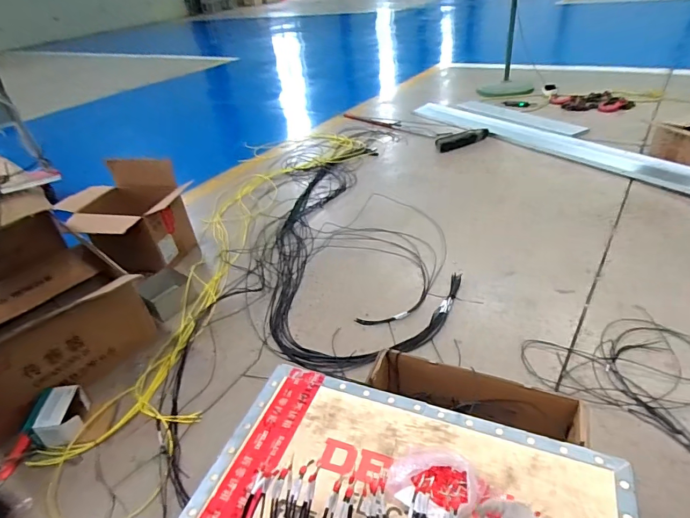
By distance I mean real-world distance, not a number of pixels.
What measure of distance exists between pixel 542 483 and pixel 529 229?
1398mm

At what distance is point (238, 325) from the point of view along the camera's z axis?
135.3cm

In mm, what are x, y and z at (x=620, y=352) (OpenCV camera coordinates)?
(773, 261, 1177)

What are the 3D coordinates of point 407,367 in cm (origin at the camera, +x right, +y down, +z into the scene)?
(13.6, 23.6, 91.0)

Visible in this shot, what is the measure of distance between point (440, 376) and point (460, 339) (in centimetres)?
39.6

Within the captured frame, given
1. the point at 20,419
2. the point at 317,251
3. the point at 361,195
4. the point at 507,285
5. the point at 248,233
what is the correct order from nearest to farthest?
the point at 20,419
the point at 507,285
the point at 317,251
the point at 248,233
the point at 361,195

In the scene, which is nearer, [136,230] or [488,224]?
[136,230]

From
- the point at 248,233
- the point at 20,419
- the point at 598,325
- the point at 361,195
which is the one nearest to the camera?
the point at 20,419

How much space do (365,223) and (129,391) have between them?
1076 millimetres

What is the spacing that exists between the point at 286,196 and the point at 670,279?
164.2cm

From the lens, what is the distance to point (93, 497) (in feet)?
3.146

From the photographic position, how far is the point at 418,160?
247.8cm

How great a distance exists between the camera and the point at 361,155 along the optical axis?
2.602 metres

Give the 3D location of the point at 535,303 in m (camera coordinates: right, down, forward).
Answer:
(0.615, 0.143, 1.352)

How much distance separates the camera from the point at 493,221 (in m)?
1.849

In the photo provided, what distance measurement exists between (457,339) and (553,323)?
0.896ft

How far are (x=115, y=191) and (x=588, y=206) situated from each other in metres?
1.994

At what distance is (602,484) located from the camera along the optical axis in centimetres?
50.9

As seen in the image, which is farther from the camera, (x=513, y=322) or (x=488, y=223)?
(x=488, y=223)

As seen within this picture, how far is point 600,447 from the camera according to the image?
37.28 inches

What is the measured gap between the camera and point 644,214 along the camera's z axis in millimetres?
1726

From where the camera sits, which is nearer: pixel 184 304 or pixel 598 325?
pixel 598 325

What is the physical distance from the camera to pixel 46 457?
102.4 cm
